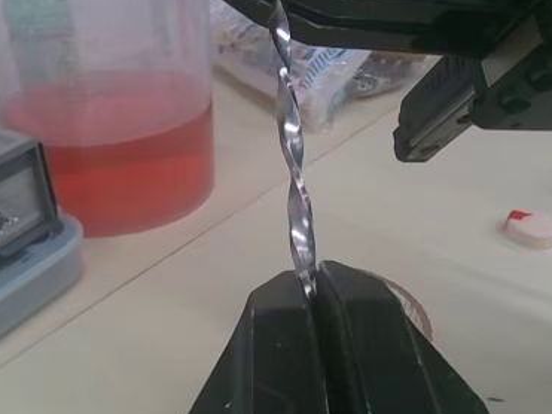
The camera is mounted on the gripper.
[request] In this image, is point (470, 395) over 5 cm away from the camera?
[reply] Yes.
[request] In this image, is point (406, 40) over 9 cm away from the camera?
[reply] Yes.
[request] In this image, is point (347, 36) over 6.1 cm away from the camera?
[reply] Yes.
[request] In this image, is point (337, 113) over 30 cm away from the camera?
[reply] Yes.
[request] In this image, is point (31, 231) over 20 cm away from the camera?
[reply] Yes.
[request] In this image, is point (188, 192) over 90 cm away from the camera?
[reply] No.
